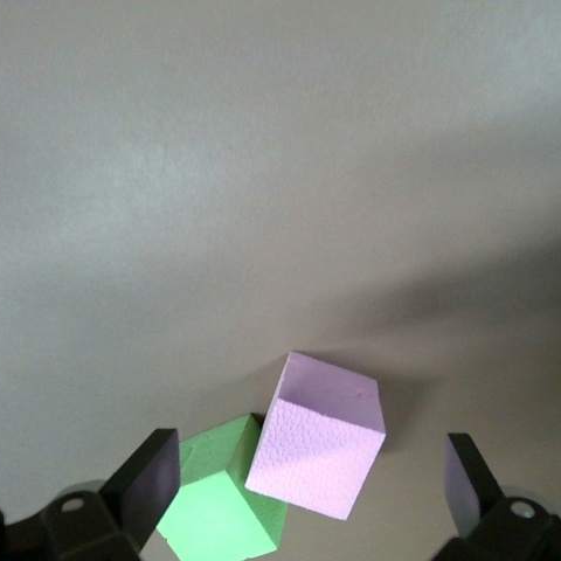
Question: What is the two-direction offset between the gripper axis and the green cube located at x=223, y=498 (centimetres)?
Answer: 5.6 centimeters to the left and 6.5 centimeters down, then it's aligned.

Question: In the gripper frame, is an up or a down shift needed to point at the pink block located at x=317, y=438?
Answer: For pointing at the pink block located at x=317, y=438, the required vertical shift in the gripper frame is down.

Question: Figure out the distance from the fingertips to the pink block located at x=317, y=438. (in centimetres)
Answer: Distance is 7.3 centimeters.

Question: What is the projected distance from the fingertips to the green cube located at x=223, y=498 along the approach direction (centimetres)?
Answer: 8.3 centimeters or so.

